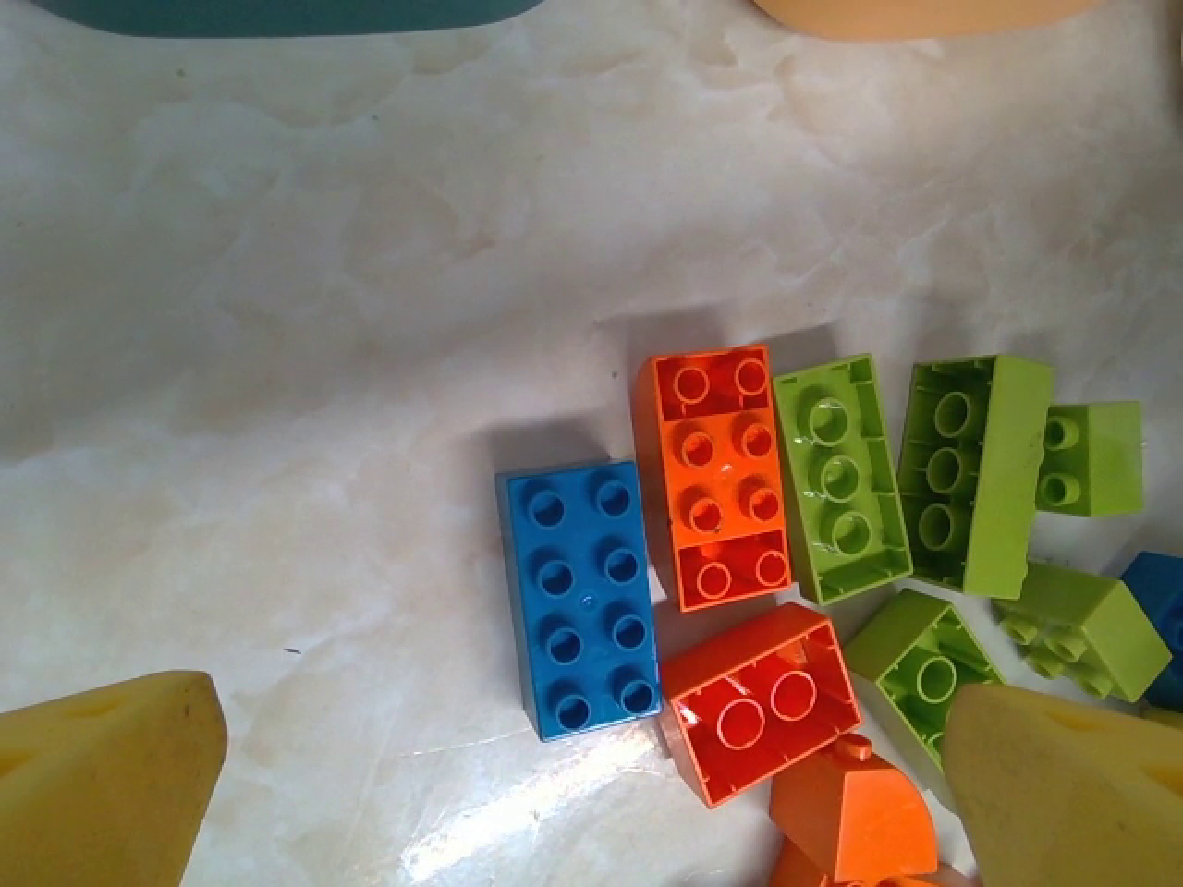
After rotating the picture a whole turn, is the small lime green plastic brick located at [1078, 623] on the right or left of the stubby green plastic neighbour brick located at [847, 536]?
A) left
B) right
B
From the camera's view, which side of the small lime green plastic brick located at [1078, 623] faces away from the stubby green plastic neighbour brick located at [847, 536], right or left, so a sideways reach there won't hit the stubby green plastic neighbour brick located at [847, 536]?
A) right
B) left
A
